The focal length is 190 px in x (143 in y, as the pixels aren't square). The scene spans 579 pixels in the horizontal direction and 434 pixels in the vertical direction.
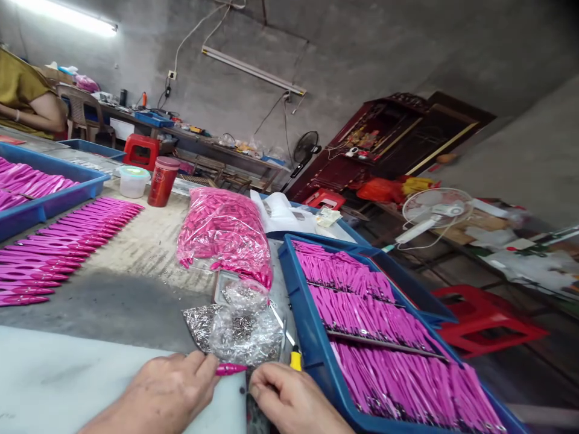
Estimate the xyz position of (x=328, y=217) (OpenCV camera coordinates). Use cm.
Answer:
(16.2, 0.4, 97.0)

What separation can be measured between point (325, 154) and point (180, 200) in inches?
94.24

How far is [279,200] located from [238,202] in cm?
27.3

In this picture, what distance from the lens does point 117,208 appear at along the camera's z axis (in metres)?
0.36

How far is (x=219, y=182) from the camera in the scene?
214.7 centimetres

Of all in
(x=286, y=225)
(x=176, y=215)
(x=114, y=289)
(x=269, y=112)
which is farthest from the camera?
(x=269, y=112)

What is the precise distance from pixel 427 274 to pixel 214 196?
2975mm

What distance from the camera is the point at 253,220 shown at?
51.5 centimetres

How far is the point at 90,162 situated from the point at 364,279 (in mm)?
978

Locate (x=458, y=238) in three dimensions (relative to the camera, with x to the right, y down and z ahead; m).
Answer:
(1.368, 0.251, 2.234)

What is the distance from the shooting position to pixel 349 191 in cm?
355.5

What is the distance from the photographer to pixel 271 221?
0.62 meters

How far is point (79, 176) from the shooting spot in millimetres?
352

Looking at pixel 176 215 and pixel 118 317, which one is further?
pixel 176 215

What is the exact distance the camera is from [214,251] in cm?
41.7

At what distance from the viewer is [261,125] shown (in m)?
2.44

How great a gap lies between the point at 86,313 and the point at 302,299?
0.37m

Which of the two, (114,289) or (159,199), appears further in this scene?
(159,199)

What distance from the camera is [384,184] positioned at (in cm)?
257.2

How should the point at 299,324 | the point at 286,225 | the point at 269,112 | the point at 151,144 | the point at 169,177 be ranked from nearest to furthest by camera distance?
the point at 299,324
the point at 169,177
the point at 286,225
the point at 151,144
the point at 269,112

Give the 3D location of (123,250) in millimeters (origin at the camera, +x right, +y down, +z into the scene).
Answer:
(-331, 93, 298)

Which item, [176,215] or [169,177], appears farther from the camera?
[176,215]

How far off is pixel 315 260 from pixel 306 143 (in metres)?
2.28
